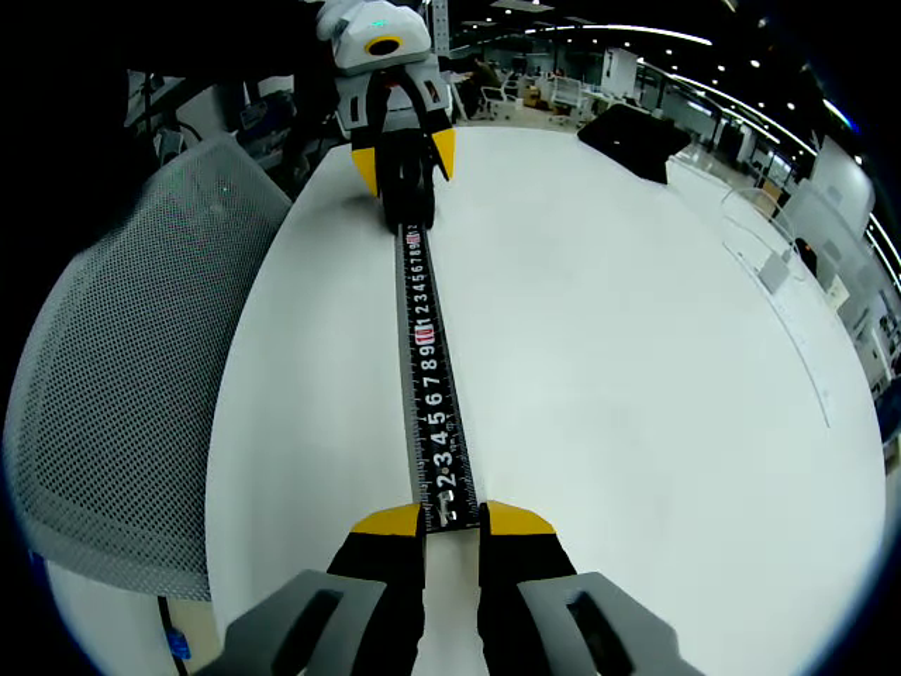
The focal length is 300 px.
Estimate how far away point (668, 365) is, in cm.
15.8
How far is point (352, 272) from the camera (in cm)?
21.2
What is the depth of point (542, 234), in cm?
22.8
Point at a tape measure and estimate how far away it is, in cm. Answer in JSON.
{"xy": [437, 435], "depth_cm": 13.8}
